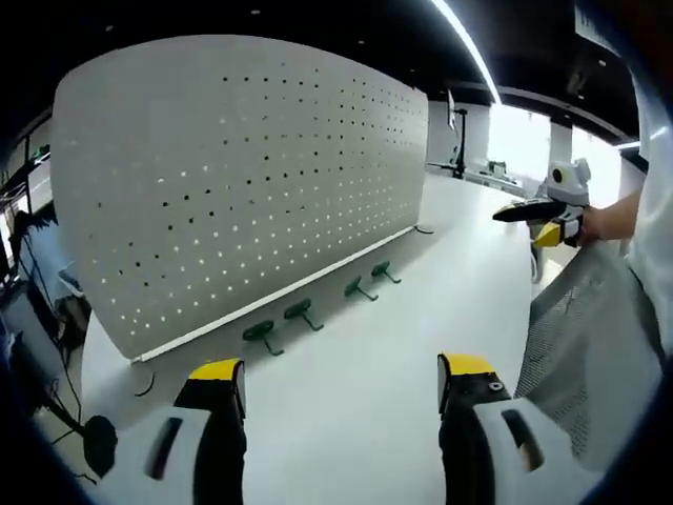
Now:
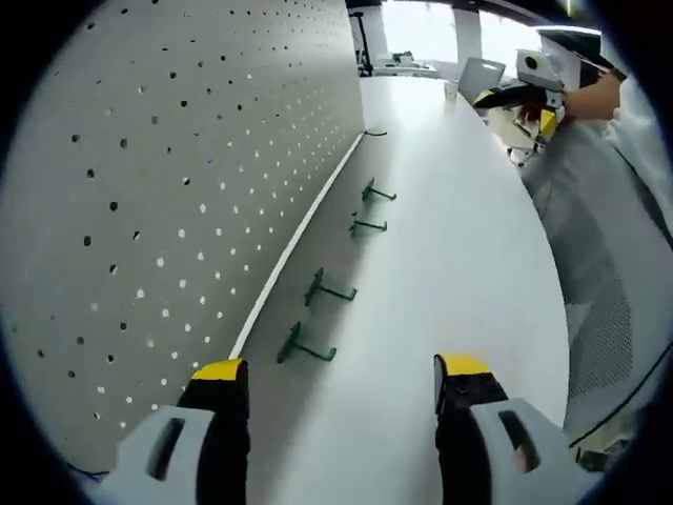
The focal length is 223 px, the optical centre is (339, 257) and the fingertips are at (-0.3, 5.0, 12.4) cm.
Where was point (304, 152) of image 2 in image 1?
[343, 221]
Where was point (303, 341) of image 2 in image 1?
[268, 337]
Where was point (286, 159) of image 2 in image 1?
[325, 220]
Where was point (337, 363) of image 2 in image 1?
[278, 360]
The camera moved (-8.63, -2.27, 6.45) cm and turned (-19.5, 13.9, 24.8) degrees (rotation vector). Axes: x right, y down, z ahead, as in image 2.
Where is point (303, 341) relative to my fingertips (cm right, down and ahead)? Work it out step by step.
In image 1: (268, 337)
Lens distortion: small
With the camera's turn undone = (268, 337) rotated by (19.5, -13.9, -24.8) degrees = (239, 297)
Shift in x = 239 − 303 = -64 px
Pixels from centre = 239 − 339 = -100 px
Depth = (focal length × move right − pixels from centre × move ahead) / shift = (223 × (-8.63) − (-100) × 6.45) / (-64) = (-1924.49 − (-645)) / (-64) = -1279.49 / (-64) = 20.0 cm
Right of the camera ≈ -3.4 cm
Down from the camera ≈ 8.1 cm
From the fingertips = (right, down, depth) − fingertips = (-3.4, 8.1, 20.0) − (-0.3, 5.0, 12.4) = (-3.1, 3.1, 7.6) cm
Between the fingers? no
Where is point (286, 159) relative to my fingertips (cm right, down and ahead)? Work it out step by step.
In image 1: (325, 220)
Lens distortion: too large to triangulate
Depth by eye ≈ 22.9 cm
Right of the camera ≈ -6.0 cm
Down from the camera ≈ -11.0 cm
From the fingertips = (right, down, depth) − fingertips = (-6.0, -11.0, 22.9) − (-0.3, 5.0, 12.4) = (-5.7, -16.0, 10.5) cm
Between the fingers? no
